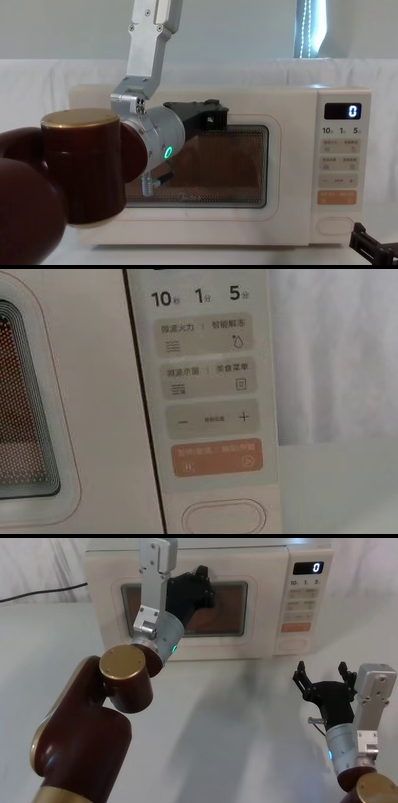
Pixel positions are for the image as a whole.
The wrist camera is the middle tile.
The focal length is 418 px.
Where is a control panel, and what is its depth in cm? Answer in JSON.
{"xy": [209, 337], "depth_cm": 24.5}
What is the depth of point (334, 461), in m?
0.457
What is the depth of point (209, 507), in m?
0.281
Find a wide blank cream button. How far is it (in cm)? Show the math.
Location: (226, 519)
Opposite edges: (181, 521), (265, 515)
Span in the image = √((265 − 181)² + (521 − 515)²) = 84 px
Physical span ≈ 5.8 cm
Depth = focal length × physical span / span in the image = 418 × 5.8 / 84 = 28.9 cm
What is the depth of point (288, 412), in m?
0.592
